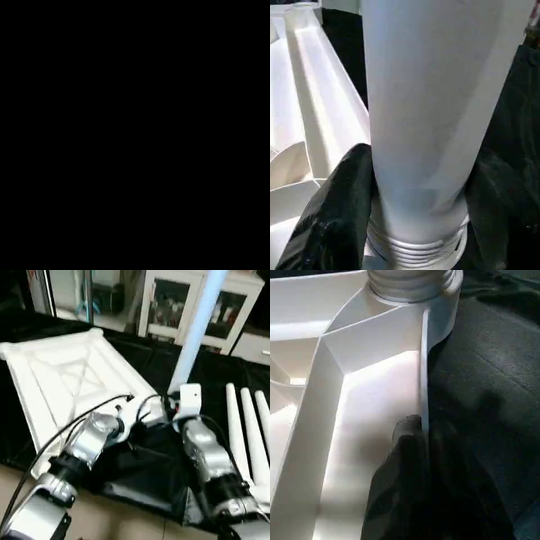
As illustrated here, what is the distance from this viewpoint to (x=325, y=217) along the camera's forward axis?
5.2 centimetres

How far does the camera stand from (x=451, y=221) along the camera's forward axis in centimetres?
8.6

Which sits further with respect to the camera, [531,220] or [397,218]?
[397,218]

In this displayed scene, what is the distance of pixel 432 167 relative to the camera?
0.07 metres

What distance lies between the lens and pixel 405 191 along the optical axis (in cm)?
7.2

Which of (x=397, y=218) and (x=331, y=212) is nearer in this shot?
(x=331, y=212)

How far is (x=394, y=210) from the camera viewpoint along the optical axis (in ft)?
0.26

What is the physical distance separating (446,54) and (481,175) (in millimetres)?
41

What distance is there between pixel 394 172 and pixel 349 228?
0.02m

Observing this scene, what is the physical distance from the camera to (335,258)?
0.163 feet

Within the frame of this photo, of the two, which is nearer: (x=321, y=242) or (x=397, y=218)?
(x=321, y=242)

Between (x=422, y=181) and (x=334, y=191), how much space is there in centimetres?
2.6

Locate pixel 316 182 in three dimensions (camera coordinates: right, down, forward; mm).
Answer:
(-61, 34, 152)

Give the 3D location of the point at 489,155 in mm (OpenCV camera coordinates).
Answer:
(29, 7, 77)

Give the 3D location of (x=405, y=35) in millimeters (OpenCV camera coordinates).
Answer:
(0, -21, 47)

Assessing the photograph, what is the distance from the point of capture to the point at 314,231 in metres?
0.05

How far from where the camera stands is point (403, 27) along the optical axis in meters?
0.05

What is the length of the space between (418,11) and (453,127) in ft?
0.09

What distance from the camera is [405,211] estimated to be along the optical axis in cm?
7.8
